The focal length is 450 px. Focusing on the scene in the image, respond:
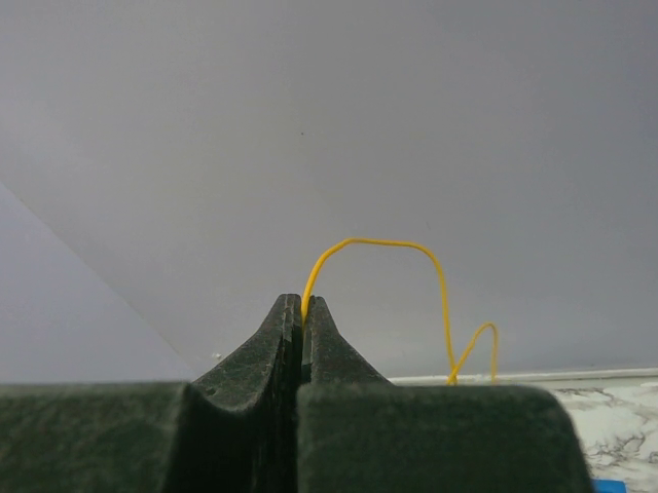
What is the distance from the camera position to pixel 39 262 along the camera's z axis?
30.61 inches

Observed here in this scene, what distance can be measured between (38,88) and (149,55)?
205 millimetres

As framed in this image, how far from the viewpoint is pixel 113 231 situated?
30.35 inches

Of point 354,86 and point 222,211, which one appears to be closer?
point 354,86

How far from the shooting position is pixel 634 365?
641 mm

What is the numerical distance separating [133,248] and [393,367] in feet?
1.68

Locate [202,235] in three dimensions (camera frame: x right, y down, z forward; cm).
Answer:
(-20.5, -1.7, 71.7)

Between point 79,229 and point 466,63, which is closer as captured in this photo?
point 466,63

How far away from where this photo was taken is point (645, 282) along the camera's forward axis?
1.815 feet

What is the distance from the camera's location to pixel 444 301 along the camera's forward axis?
2.172 ft

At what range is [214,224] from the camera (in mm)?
693

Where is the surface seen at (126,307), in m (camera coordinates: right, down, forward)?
(-0.416, 0.126, 0.905)

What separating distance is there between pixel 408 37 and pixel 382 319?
43.6 cm

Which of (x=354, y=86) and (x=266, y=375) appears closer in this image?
(x=266, y=375)

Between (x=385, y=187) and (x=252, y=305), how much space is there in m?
0.36

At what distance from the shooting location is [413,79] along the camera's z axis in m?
0.47

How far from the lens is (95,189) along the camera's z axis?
71.2cm

